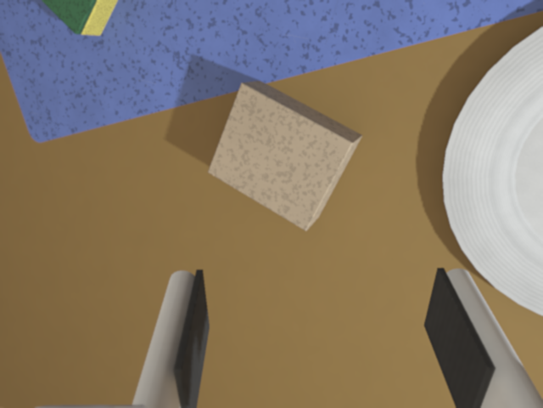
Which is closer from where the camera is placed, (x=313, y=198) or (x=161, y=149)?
(x=313, y=198)

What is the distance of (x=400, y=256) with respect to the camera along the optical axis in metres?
0.39

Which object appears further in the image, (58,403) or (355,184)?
(58,403)

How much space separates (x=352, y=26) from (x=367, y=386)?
335 millimetres

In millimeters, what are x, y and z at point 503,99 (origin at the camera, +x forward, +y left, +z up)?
(310, -164, 74)

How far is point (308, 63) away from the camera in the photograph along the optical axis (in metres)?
0.37

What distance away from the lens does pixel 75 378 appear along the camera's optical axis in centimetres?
61.9

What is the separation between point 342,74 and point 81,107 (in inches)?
11.19

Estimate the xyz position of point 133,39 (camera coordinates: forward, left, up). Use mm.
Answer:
(423, 132, 158)

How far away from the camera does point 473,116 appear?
1.047 ft

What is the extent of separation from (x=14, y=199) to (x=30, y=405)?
1.144ft

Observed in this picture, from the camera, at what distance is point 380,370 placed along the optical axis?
427 millimetres

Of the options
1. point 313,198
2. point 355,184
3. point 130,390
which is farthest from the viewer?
point 130,390

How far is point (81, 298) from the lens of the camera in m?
0.56

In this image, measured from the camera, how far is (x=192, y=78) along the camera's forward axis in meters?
0.41

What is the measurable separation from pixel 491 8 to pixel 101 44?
0.35 m

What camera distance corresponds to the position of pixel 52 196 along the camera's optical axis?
529mm

